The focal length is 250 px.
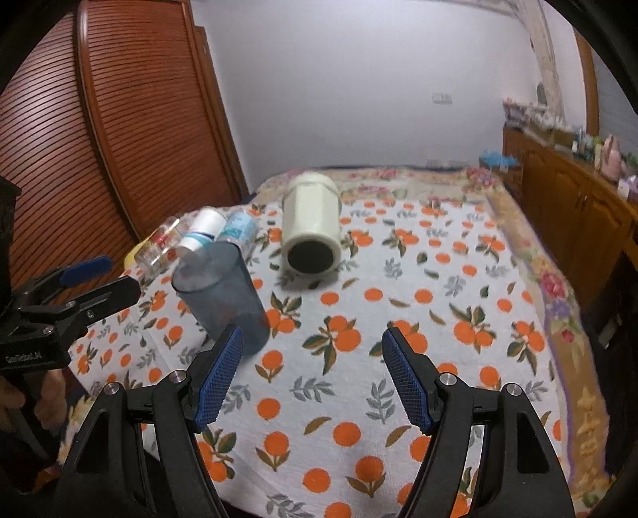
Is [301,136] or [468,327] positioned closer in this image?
[468,327]

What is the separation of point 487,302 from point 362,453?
0.201 meters

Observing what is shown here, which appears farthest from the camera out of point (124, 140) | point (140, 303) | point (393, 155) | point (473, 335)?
point (393, 155)

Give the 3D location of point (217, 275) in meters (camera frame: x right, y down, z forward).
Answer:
(-0.072, 0.008, 0.177)

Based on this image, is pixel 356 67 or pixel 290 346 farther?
pixel 356 67

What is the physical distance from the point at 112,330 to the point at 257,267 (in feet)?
0.863

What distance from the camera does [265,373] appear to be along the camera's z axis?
210 millimetres

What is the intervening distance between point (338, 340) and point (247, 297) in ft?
0.313

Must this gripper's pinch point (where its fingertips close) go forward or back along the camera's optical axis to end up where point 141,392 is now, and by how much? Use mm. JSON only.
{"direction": "back", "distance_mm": 65}

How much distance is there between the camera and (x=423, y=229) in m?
0.345

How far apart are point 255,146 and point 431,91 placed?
1.750m

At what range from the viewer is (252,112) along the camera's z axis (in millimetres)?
1980

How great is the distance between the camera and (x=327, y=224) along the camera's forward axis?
0.276 metres

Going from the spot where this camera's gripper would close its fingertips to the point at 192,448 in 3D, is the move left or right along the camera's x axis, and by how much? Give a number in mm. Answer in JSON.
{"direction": "left", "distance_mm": 32}

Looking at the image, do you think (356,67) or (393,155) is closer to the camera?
(356,67)

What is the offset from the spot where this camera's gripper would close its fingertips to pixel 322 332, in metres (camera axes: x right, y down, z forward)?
(0.009, 0.031, 0.109)

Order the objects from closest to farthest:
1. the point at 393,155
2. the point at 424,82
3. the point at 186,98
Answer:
the point at 186,98, the point at 424,82, the point at 393,155

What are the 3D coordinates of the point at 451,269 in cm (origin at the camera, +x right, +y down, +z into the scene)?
(17.2, 0.7, 26.9)

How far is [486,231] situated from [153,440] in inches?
19.75

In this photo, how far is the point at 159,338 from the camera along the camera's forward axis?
259 millimetres

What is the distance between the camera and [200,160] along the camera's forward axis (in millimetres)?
1099

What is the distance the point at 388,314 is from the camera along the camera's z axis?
239 mm

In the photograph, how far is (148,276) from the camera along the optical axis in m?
0.374

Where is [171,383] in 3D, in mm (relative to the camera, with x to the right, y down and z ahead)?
(-49, 41, 67)

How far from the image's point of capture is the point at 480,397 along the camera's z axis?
0.062 m

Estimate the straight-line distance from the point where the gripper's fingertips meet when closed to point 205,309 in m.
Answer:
0.101

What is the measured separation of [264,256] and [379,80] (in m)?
2.008
